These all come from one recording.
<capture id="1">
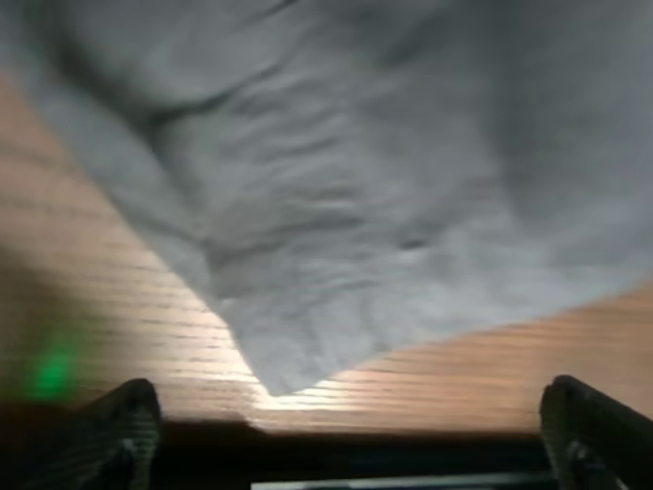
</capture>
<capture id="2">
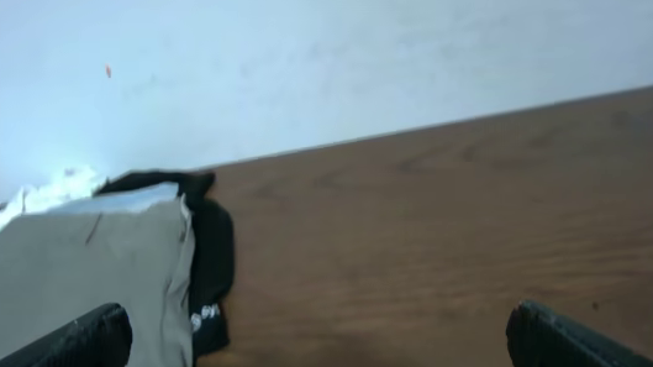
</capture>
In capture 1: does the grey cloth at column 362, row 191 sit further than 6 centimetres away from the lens yes
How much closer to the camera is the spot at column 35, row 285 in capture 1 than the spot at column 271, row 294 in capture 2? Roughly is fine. 24 centimetres
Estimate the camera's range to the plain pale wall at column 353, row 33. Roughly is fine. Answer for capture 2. approx. 55 centimetres
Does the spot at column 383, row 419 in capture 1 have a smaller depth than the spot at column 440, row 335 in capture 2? yes
